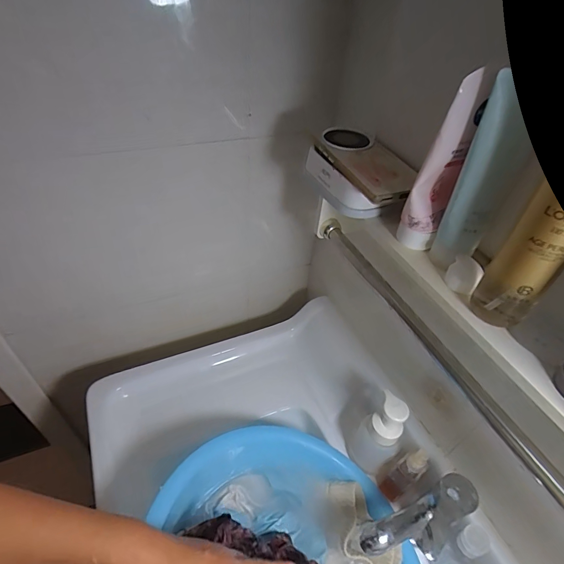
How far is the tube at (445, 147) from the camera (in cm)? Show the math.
Edges: (482, 67), (409, 248)
True size ≈ 17.5 cm
Apparent size = √((482 - 409)² + (248 - 67)²) = 195 px
Focal length ≈ 360 px
Depth = focal length · true size / apparent size = 360 · 17.5 / 195 = 32.3 cm
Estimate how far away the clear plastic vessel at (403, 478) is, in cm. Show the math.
Edges: (382, 493), (425, 452)
True size ≈ 8.4 cm
Apparent size = √((425 - 382)² + (493 - 452)²) = 59 px
Depth = focal length · true size / apparent size = 360 · 8.4 / 59 = 51.3 cm
